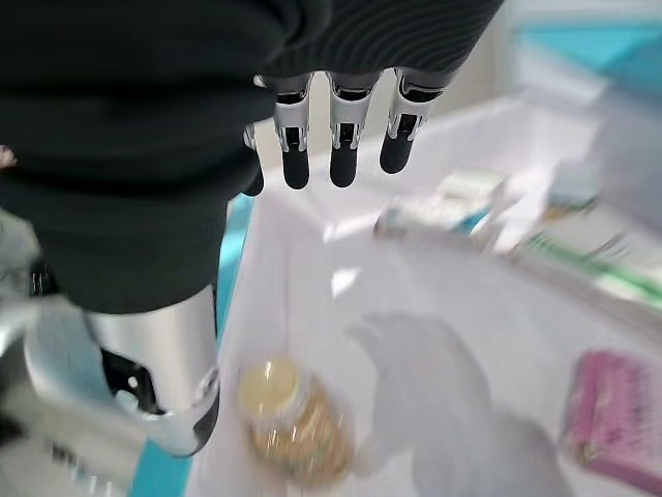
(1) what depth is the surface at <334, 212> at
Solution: 44.1 centimetres
